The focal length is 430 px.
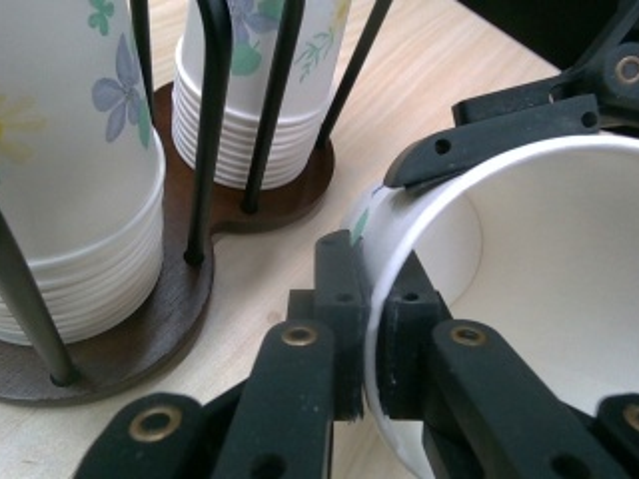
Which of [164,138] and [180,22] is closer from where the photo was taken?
[164,138]

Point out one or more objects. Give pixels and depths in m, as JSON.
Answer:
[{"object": "dark wooden holder", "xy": [144, 330], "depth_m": 0.162}]

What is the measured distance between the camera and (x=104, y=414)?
0.504 feet

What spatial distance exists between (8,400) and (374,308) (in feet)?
0.44

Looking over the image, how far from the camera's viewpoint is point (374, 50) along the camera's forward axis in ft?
1.09

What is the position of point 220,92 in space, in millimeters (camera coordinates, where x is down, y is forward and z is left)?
(-39, 113, 26)

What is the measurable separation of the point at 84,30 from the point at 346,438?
6.40 inches

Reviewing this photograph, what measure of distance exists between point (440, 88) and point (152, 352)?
0.917 ft

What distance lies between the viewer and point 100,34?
83 millimetres

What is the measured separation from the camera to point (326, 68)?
175 millimetres

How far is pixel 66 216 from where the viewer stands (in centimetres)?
10.2

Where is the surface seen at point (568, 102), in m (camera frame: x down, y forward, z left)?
(-0.024, 0.075, -0.043)

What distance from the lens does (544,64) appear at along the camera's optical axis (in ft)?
1.33

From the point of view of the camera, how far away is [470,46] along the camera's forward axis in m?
0.38

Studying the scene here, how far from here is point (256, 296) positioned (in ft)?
0.64

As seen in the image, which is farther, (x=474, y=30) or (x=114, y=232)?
(x=474, y=30)

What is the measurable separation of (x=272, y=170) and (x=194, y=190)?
0.06 metres

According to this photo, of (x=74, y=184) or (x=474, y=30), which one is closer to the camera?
(x=74, y=184)
